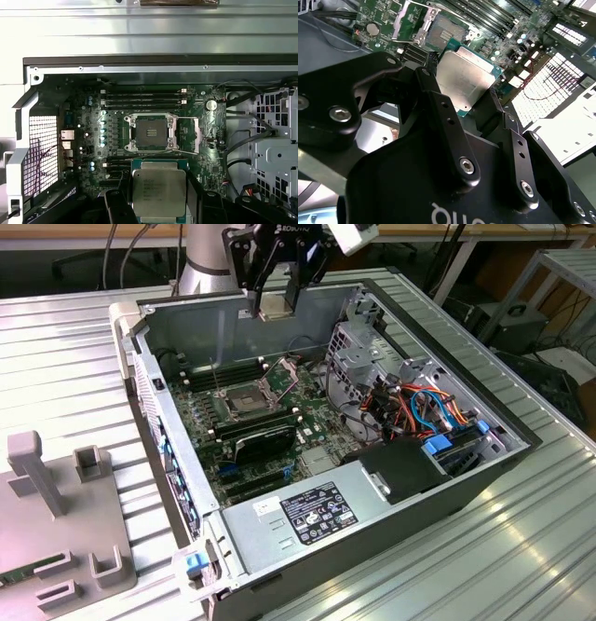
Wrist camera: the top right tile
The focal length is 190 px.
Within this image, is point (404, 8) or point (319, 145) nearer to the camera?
point (319, 145)

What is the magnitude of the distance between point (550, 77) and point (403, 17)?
0.25m

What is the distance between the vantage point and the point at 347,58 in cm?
29.2

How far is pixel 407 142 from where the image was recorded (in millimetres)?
74

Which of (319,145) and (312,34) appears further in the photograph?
(312,34)

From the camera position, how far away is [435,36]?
31.5 centimetres

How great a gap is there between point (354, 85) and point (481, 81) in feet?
0.31

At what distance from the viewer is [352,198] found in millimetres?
52

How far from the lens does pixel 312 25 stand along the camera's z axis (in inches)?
11.50

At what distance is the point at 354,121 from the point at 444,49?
0.09m

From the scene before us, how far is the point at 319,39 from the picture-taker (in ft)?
0.95

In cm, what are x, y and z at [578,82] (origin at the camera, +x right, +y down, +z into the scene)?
(16.2, -3.6, 22.4)

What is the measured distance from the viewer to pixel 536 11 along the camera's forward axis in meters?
0.29

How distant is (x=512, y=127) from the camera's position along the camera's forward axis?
11.8 centimetres

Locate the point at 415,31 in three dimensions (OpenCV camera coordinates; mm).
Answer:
(-52, -136, 311)

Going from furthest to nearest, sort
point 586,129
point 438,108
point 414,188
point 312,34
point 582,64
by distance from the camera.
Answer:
point 586,129 > point 312,34 > point 582,64 > point 438,108 > point 414,188

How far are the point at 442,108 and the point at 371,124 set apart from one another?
394 millimetres

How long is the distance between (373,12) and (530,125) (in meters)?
0.30

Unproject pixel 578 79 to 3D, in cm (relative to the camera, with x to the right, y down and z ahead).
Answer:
(16.7, -4.0, 23.1)

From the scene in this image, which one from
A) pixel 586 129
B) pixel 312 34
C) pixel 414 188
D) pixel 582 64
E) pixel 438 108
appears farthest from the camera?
pixel 586 129

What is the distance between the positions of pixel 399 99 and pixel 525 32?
289 mm

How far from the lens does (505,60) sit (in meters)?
0.34
